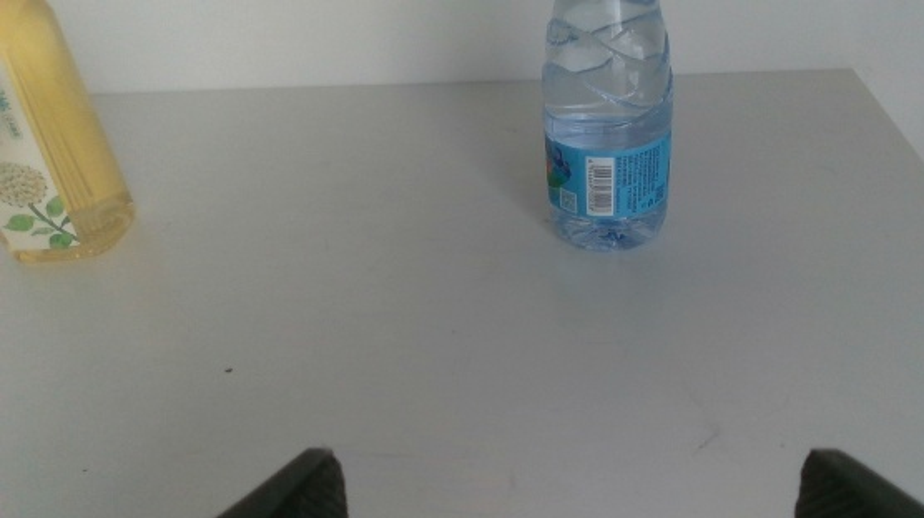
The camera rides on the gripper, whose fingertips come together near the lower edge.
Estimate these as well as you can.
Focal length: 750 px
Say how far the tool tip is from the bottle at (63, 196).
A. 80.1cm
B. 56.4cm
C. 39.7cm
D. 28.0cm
C.

